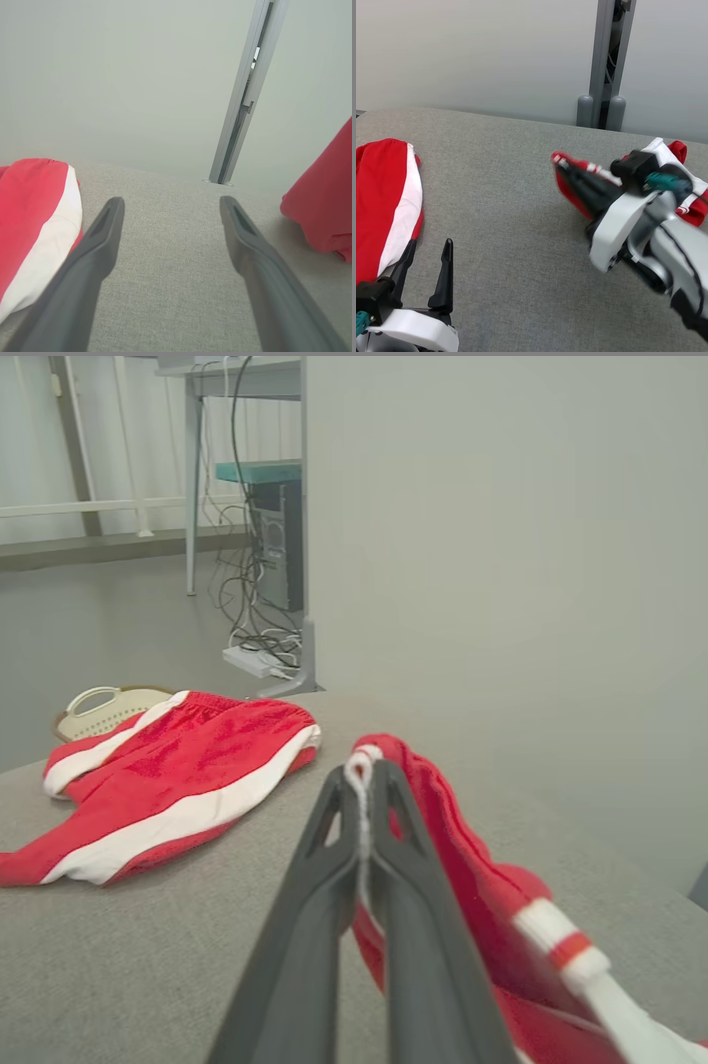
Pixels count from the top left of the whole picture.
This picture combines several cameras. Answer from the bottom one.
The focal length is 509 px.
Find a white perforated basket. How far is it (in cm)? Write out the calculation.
Location: (103, 708)
Endpoints: (55, 732), (147, 686)
Size in the image = √((147 - 55)² + (732 - 686)²) = 103 px
Actual size ≈ 20.1 cm
Distance = focal length × actual size / size in the image = 509 × 20.1 / 103 = 99.3 cm
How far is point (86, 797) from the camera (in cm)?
39.1
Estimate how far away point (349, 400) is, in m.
0.872
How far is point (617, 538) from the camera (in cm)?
57.4
